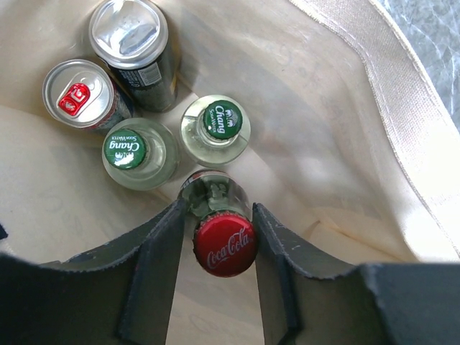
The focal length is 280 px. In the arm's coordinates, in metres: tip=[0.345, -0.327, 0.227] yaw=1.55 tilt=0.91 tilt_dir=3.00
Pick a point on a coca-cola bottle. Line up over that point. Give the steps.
Coca-cola bottle: at (218, 205)
Going straight down, the gripper lands at: (217, 207)
Error right in the image ≈ -0.001 m
Error up in the image ≈ 0.003 m
Image right, in the arm's axes = (cos(yaw), sin(yaw)) = (cos(1.55), sin(1.55)) = (0.021, 1.000)
Image up, in the arm's axes = (-sin(yaw), cos(yaw)) = (-1.000, 0.021)
Move = error right · image right + error up · image up = -0.001 · (0.021, 1.000) + 0.003 · (-1.000, 0.021) = (-0.003, -0.001) m
Goal = tip + move = (0.345, -0.327) + (-0.003, -0.001) = (0.342, -0.328) m
Length of the move = √((-0.003)² + (-0.001)²) = 0.003 m
Lined up before moving (within 0.02 m)? 0.003 < 0.02, so yes
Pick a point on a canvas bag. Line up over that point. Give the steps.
Canvas bag: at (347, 161)
Going straight down, the gripper lands at: (217, 207)
Error right in the image ≈ 0.110 m
Error up in the image ≈ 0.031 m
Image right, in the arm's axes = (cos(yaw), sin(yaw)) = (cos(1.55), sin(1.55)) = (0.021, 1.000)
Image up, in the arm's axes = (-sin(yaw), cos(yaw)) = (-1.000, 0.021)
Move = error right · image right + error up · image up = 0.110 · (0.021, 1.000) + 0.031 · (-1.000, 0.021) = (-0.029, 0.111) m
Goal = tip + move = (0.345, -0.327) + (-0.029, 0.111) = (0.316, -0.216) m
Length of the move = √((-0.029)² + 0.111²) = 0.115 m
Lined up before moving (within 0.02 m)? 0.115 ≥ 0.02, so no
